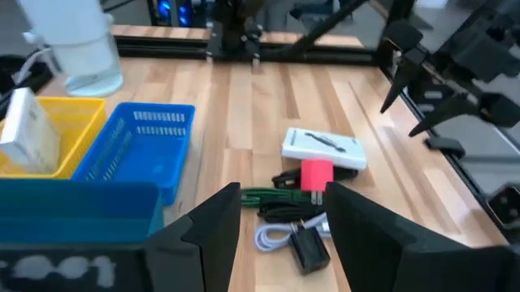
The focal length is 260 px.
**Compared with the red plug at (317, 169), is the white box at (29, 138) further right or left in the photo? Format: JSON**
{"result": "left"}

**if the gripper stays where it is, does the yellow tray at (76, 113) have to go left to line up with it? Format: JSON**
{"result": false}

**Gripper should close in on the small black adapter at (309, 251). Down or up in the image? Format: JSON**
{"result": "down"}

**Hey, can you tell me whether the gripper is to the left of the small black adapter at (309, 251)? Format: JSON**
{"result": true}

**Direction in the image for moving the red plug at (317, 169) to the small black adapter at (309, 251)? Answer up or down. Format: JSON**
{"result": "down"}

